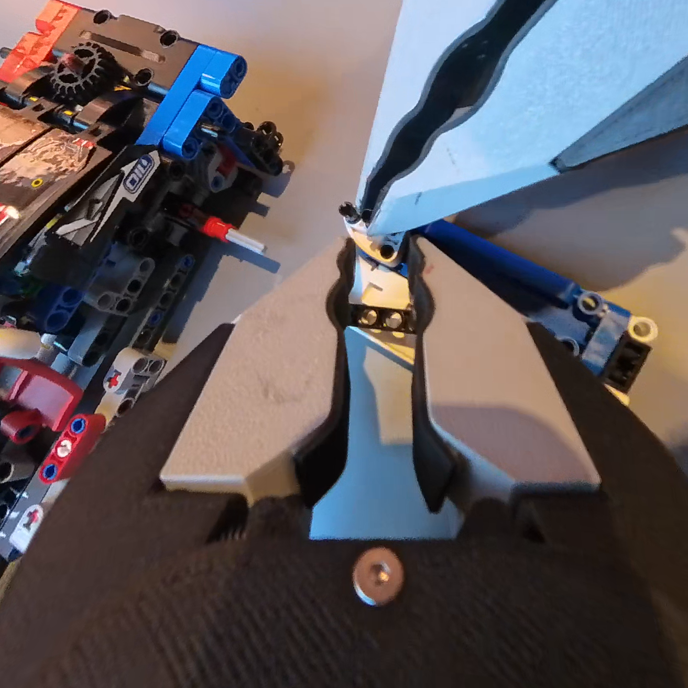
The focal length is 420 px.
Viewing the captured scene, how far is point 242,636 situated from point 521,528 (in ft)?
0.130

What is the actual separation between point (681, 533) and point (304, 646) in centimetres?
5.1

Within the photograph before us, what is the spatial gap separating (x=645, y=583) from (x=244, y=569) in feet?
0.161

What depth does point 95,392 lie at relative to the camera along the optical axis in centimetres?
16.9

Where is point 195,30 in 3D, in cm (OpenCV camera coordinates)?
(-7.3, -15.5, 19.4)

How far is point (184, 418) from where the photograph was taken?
79 millimetres

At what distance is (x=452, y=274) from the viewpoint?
4.21 inches

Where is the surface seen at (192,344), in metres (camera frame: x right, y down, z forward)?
(-0.058, -0.002, 0.172)

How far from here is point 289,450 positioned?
7.2cm

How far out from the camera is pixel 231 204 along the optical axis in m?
0.175

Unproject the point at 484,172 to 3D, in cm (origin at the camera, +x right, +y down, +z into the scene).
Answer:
(3.3, -4.1, 9.2)

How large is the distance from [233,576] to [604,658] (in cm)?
4.1

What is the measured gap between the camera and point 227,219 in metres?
0.175

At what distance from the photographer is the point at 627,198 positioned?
0.135m

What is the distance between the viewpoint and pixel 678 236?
129mm

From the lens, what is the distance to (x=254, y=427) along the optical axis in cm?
7.6
